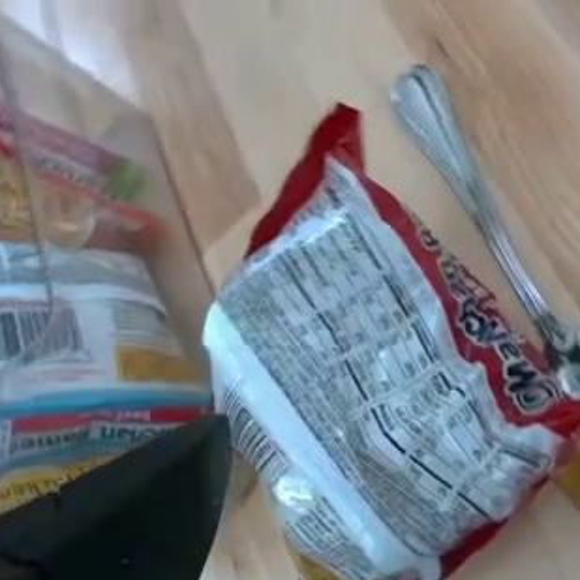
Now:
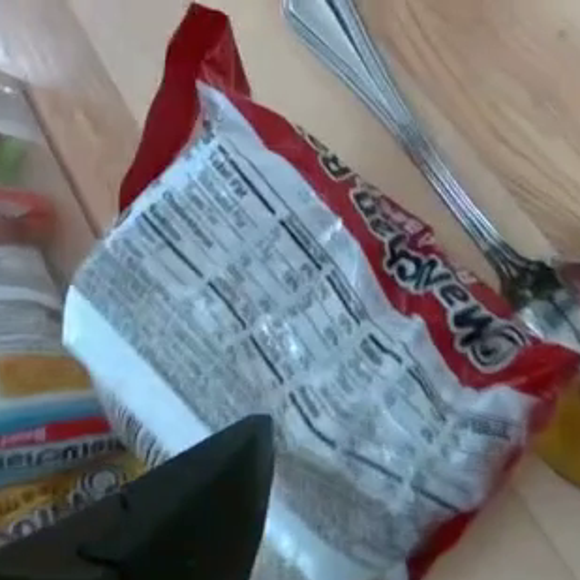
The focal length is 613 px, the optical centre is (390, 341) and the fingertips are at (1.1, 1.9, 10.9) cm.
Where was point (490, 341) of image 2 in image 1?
[532, 390]
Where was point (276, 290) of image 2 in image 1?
[371, 327]
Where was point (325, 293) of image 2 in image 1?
[409, 335]
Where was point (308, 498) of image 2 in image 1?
[378, 491]
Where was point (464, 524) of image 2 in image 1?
[493, 531]
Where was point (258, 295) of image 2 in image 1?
[355, 329]
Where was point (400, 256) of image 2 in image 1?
[469, 314]
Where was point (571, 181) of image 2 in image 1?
out of view
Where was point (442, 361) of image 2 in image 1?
[493, 400]
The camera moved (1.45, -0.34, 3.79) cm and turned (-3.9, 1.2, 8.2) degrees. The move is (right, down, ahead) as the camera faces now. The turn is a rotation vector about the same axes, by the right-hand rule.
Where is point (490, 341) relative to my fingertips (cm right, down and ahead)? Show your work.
In image 1: (532, 390)
Lens distortion: small
Corrected for the turn = (532, 390) rotated by (3.9, -1.2, -8.2) degrees = (521, 329)
Parallax in x = 521 - 490 = 31 px
Pixels from centre = 521 - 390 = 131 px
Depth = (focal length * move right - pixels from centre * move ahead) / parallax = (613 * 1.45 - 131 * 3.79) / 31 = (888.85 - 496.49) / 31 = 392.36 / 31 = 12.7 cm
Right of the camera = (x - centre x) * depth / focal length = (490 - 390) * 12.7 / 613 = 2.1 cm
Down from the camera = (y - centre y) * depth / focal length = (341 - 341) * 12.7 / 613 = 0.0 cm
From the fingertips = (right, down, depth) - fingertips = (2.1, 0.0, 12.7) - (1.1, 1.9, 10.9) = (1.0, -1.9, 1.8) cm
Is that point where the fingertips would close? no
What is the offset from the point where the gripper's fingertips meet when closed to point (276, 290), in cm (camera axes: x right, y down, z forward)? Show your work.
In image 1: (371, 327)
Lens distortion: small
Corrected for the turn = (371, 327) rotated by (3.9, -1.2, -8.2) degrees = (353, 289)
Parallax in x = 353 - 276 = 77 px
Pixels from centre = 353 - 390 = -37 px
Depth = (focal length * move right - pixels from centre * move ahead) / parallax = (613 * 1.45 - (-37) * 3.79) / 77 = (888.85 - (-140.23)) / 77 = 1029.08 / 77 = 13.4 cm
Right of the camera = (x - centre x) * depth / focal length = (276 - 390) * 13.4 / 613 = -2.5 cm
Down from the camera = (y - centre y) * depth / focal length = (290 - 341) * 13.4 / 613 = -1.1 cm
From the fingertips = (right, down, depth) - fingertips = (-2.5, -1.1, 13.4) - (1.1, 1.9, 10.9) = (-3.6, -3.0, 2.5) cm
Is that point where the fingertips would close? no
